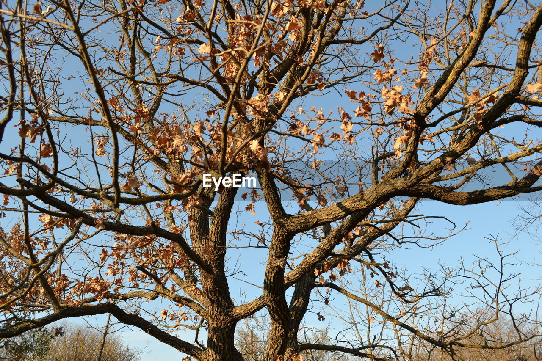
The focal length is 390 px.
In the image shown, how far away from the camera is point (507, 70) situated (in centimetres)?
479

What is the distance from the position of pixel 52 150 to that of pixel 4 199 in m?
1.91

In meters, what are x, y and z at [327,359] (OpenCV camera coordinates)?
(2.30, 7.35, 15.95)

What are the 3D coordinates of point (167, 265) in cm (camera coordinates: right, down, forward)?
(-155, 128, 584)

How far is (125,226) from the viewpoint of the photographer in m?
3.78

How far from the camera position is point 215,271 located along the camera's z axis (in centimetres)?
552

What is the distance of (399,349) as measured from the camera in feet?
23.0

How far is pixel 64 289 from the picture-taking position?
18.9 ft

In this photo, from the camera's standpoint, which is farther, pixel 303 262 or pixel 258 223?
pixel 258 223

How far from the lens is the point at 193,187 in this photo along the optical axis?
11.3 feet

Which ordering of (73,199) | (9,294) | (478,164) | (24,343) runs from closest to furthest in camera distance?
1. (9,294)
2. (478,164)
3. (73,199)
4. (24,343)

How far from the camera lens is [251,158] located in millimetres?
3857

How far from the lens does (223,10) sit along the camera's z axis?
15.5 feet

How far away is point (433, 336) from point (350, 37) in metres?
7.33

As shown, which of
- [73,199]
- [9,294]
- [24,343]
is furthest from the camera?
[24,343]

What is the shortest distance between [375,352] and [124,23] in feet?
26.3

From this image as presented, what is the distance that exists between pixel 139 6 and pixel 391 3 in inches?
128

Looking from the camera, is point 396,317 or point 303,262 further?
point 396,317

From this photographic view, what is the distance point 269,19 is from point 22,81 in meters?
2.28

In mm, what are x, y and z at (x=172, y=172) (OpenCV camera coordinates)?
(-1596, -123, 6273)

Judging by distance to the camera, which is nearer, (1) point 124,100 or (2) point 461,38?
(1) point 124,100

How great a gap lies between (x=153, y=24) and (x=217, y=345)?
4.08 meters

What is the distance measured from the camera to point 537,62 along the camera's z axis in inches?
207
